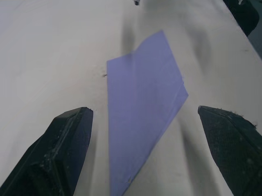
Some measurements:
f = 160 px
The actual distance between point x=241, y=188 and the paper at x=143, y=114 is close to 83 millimetres.
The camera sees point x=136, y=123 at a depth of 132 millimetres.
Seen from the camera, the paper at x=143, y=114 lies at a depth of 136 millimetres.
Relative to the camera, point x=113, y=107 sits at a depth of 147 millimetres.
Between point x=131, y=22 and point x=241, y=188, the more distant from the lens is point x=131, y=22.
